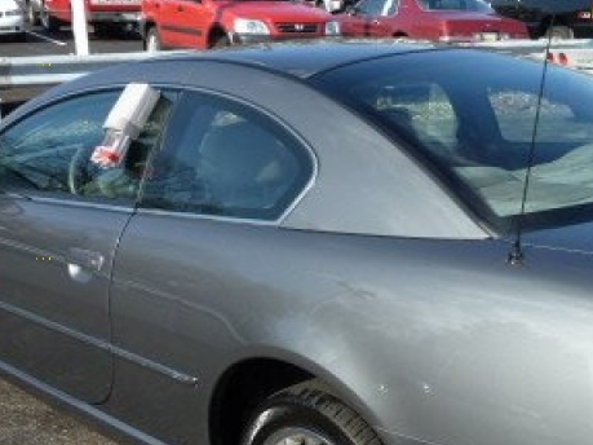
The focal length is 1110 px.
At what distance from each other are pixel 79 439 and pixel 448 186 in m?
2.24

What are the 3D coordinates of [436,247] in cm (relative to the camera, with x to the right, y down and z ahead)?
(34, 6, 266)

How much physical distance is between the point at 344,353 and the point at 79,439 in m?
2.01

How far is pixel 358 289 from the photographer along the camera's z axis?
2.73 meters

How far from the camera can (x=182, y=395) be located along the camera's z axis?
3.30 meters

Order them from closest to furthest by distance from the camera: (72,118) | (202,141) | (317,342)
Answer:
(317,342), (202,141), (72,118)

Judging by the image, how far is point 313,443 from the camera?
290cm

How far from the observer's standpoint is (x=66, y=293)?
12.5 ft

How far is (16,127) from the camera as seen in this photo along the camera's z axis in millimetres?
4480

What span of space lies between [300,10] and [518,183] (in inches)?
597

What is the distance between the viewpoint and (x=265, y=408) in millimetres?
3025

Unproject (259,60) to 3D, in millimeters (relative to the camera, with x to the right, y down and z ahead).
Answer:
(-112, -508, 3581)

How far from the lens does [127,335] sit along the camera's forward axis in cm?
350

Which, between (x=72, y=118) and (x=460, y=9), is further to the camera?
(x=460, y=9)

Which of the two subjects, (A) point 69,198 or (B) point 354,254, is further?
(A) point 69,198

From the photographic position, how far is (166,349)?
333 cm

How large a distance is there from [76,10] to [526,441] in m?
12.3

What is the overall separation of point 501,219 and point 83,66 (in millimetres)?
9819

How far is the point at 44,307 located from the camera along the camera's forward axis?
3.95m

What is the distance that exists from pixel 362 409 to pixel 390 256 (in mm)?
380

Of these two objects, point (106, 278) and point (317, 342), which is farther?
point (106, 278)

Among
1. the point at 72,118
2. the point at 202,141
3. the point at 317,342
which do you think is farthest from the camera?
the point at 72,118

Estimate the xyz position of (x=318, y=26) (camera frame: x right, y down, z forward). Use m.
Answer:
(0.36, -3.00, 17.43)
